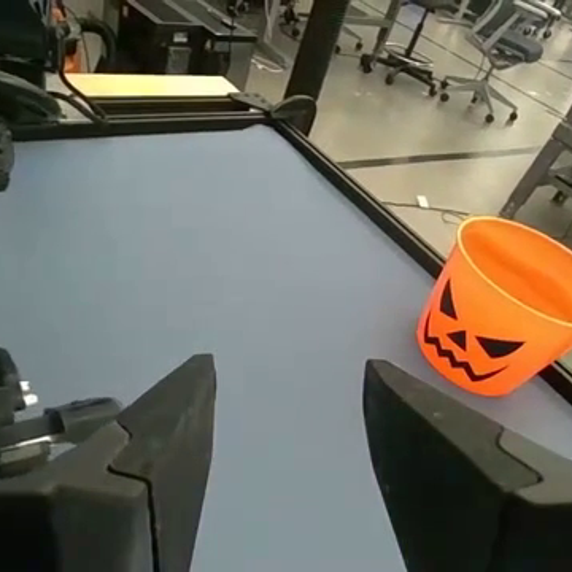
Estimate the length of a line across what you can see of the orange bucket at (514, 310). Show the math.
Physical span ≈ 17.0 cm
Edges: (487, 395), (552, 238)
Apparent span = √((552 - 487)² + (395 - 238)²) = 170 px
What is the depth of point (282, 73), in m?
3.431
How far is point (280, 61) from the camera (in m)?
3.581
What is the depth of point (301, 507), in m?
0.360
